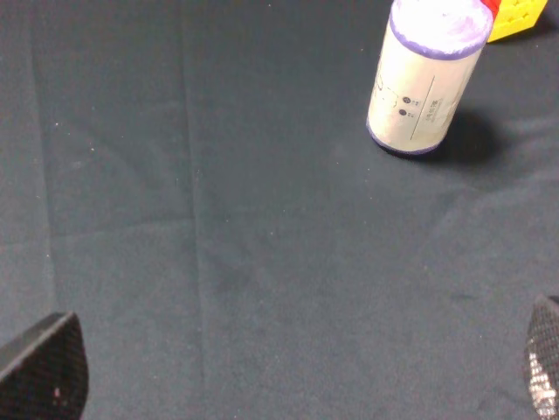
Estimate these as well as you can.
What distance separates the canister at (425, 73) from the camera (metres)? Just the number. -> 0.350
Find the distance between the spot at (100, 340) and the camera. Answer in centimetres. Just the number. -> 35.1
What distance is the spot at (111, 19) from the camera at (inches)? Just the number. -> 20.1
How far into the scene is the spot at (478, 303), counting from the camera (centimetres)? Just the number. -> 36.8
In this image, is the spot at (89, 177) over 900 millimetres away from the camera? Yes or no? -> no
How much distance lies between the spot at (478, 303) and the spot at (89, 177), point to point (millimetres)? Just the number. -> 302
